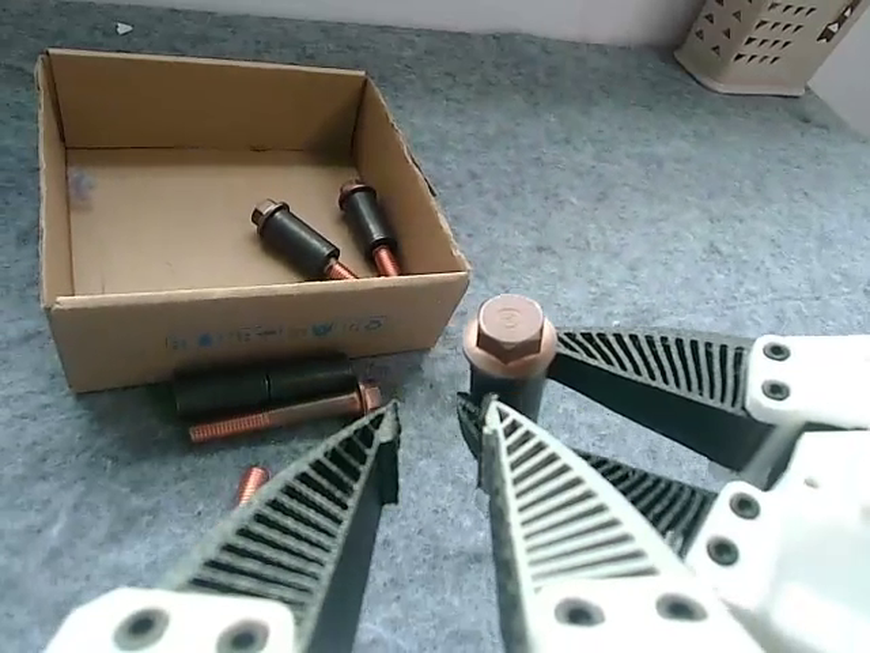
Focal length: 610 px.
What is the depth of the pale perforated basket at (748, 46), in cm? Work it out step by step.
True size ≈ 14.2 cm
Edges: (680, 47), (833, 47)
Size in the image = 833 − 680 = 153 px
Depth = focal length × true size / size in the image = 610 × 14.2 / 153 = 56.6 cm
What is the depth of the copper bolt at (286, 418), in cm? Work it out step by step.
True size ≈ 7.3 cm
Edges: (192, 442), (379, 395)
Size in the image = √((379 − 192)² + (442 − 395)²) = 193 px
Depth = focal length × true size / size in the image = 610 × 7.3 / 193 = 23.1 cm
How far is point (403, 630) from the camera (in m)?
0.21
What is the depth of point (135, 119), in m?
0.30
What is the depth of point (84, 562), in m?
0.20
